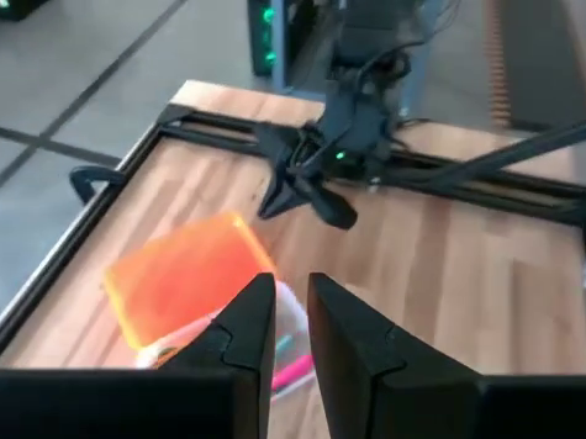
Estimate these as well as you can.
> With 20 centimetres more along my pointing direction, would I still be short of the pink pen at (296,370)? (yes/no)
yes
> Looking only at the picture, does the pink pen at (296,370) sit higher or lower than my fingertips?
lower
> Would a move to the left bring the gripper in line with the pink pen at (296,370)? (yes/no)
no
